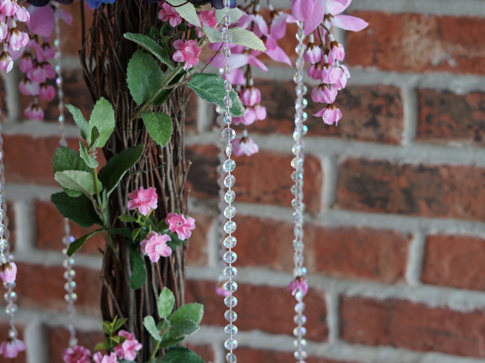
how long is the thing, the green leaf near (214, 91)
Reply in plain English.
At full length, the green leaf near (214, 91) measures close to 5.3 cm.
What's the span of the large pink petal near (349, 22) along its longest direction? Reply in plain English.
Measured end to end, the large pink petal near (349, 22) is approximately 3.4 cm.
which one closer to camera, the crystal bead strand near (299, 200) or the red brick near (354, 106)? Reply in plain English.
When the crystal bead strand near (299, 200) and the red brick near (354, 106) are compared by distance to the camera, the closer is the crystal bead strand.
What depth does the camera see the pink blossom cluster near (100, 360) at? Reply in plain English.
The depth of the pink blossom cluster near (100, 360) is 76.4 cm.
